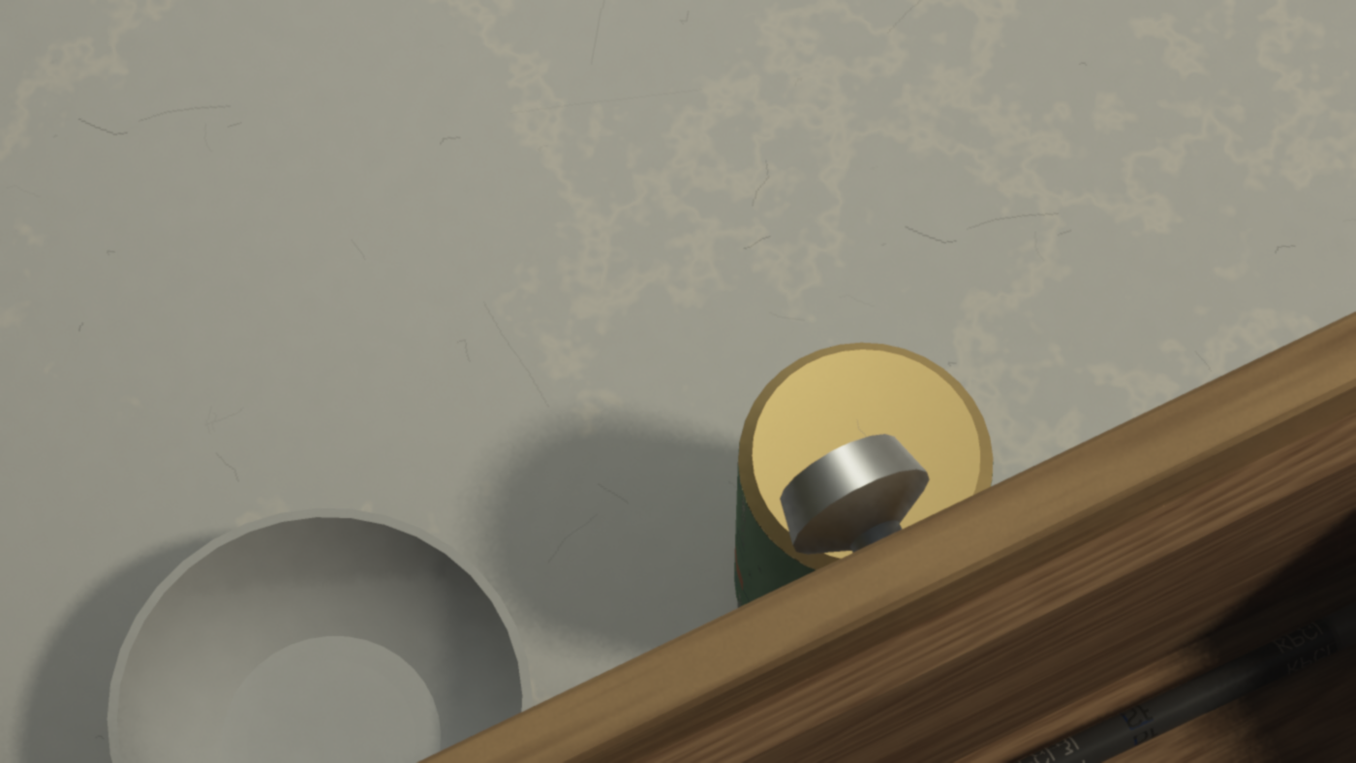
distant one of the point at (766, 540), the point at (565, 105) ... point at (565, 105)
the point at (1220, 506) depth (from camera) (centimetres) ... 59.9
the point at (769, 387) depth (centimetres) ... 101.5
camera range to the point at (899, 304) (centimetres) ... 114.3
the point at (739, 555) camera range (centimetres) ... 105.8
